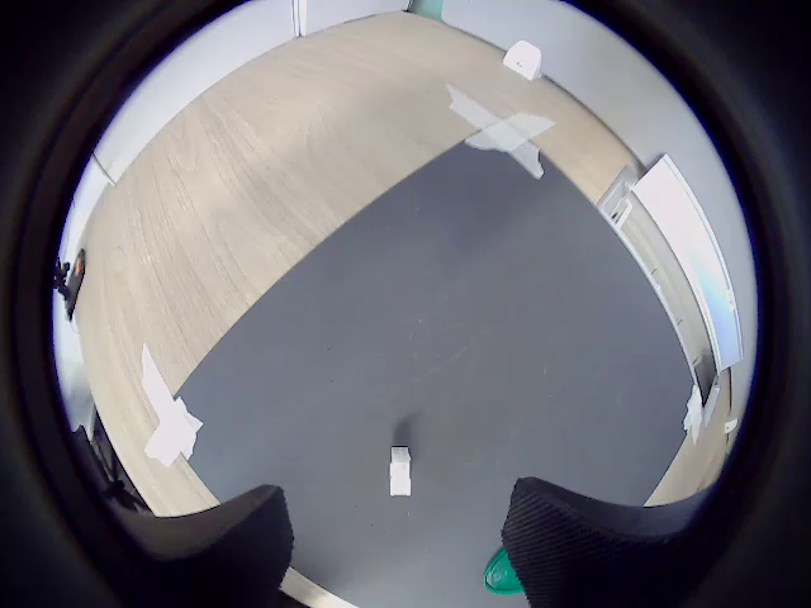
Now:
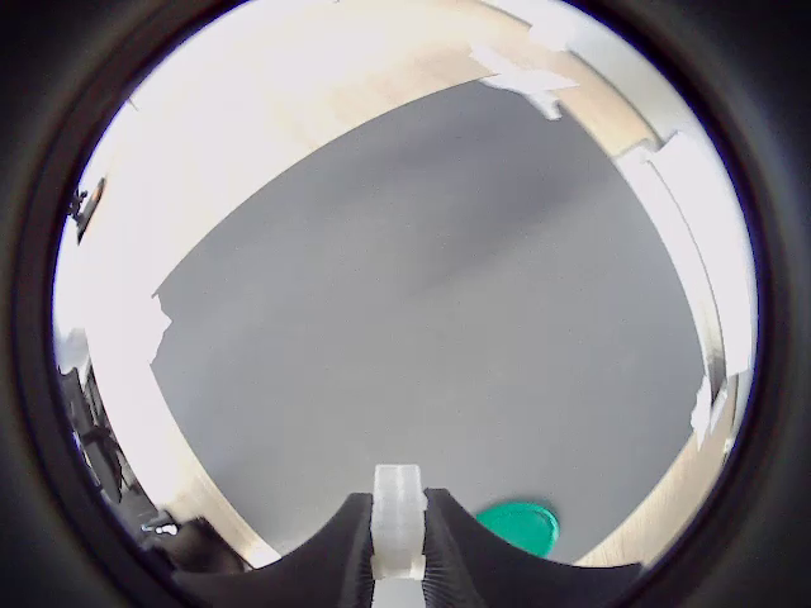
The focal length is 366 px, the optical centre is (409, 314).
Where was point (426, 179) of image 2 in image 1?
[429, 270]
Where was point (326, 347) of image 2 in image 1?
[364, 436]
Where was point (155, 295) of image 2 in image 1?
[177, 397]
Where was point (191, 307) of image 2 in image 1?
[223, 409]
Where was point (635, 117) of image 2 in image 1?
[612, 143]
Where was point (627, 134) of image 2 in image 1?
[607, 171]
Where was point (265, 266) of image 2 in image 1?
[292, 370]
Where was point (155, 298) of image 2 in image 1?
[178, 399]
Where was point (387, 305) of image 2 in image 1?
[412, 395]
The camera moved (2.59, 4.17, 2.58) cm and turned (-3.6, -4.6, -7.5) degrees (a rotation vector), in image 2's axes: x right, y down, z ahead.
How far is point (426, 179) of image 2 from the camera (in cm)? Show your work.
In image 1: (429, 270)
Lens distortion: too large to triangulate
Estimated depth ≈ 20.3 cm
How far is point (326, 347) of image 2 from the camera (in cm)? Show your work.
In image 1: (364, 436)
Lens distortion: too large to triangulate
Estimated depth ≈ 19.3 cm
